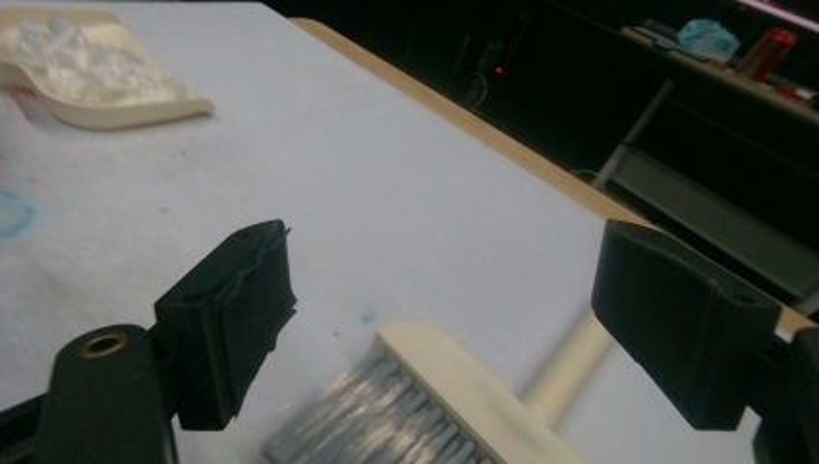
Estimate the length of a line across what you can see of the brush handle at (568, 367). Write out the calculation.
Real size ≈ 2.1 cm
Endpoints: (555, 358), (586, 380)
Apparent size = √((586 − 555)² + (380 − 358)²) = 38 px
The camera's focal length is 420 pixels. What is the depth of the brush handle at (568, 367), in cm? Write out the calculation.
Distance = focal length × real size ÷ apparent size = 420 × 2.1 ÷ 38 = 23.2 cm
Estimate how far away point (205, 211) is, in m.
0.261
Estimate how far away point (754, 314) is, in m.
0.065
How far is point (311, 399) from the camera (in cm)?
19.3
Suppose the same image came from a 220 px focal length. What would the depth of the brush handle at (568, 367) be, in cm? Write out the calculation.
Distance = focal length × real size ÷ apparent size = 220 × 2.1 ÷ 38 = 12.2 cm
